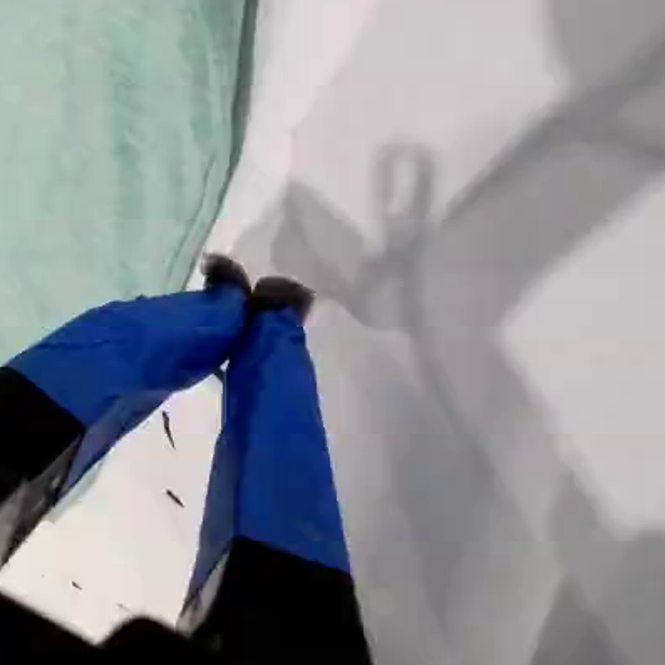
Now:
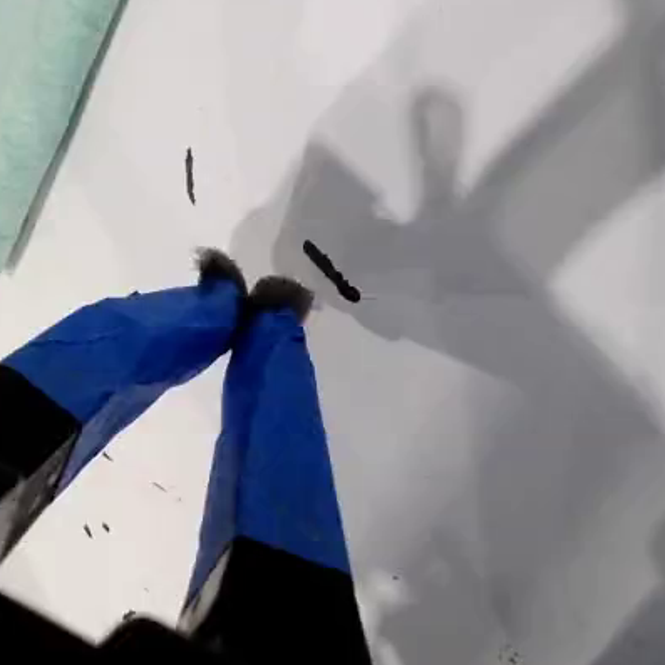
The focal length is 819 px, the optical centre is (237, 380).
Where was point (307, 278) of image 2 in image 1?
moved
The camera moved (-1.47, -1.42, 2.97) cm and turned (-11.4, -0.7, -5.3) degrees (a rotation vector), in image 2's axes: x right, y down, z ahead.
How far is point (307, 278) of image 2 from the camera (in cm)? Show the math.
Same point in image 1: it moved, so can't triangulate
Estimated depth ≈ 15.4 cm
